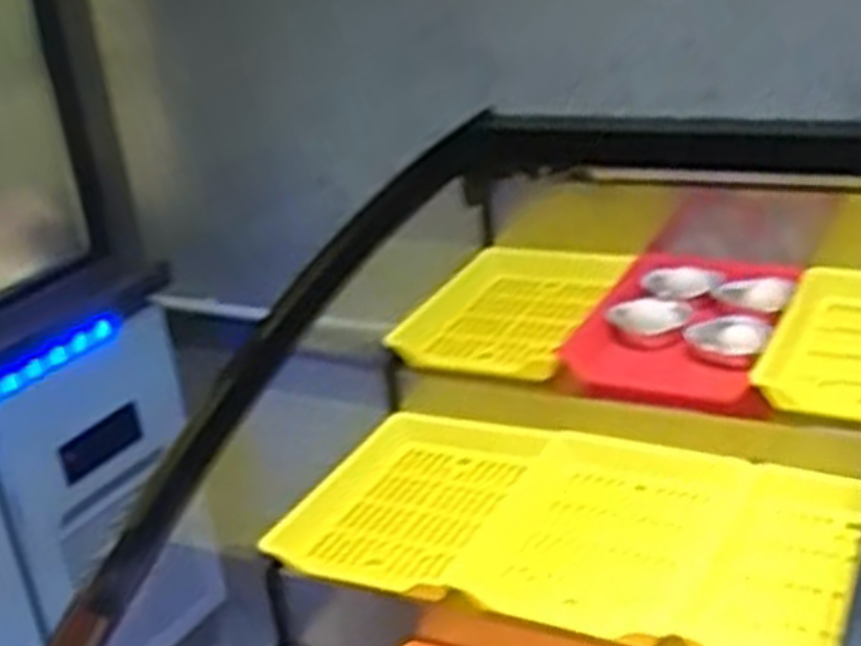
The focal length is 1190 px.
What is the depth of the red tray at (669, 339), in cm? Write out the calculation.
Opposite edges: (560, 359), (798, 273)
Real size ≈ 25.6 cm
Size in pixels = √((798 − 560)² + (359 − 273)²) = 253 px
Depth = focal length × real size / size in pixels = 1190 × 25.6 / 253 = 120.4 cm
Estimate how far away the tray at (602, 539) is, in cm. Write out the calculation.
Opposite edges: (451, 584), (753, 467)
Real size ≈ 30.6 cm
Size in pixels = √((753 − 451)² + (584 − 467)²) = 324 px
Depth = focal length × real size / size in pixels = 1190 × 30.6 / 324 = 112.4 cm
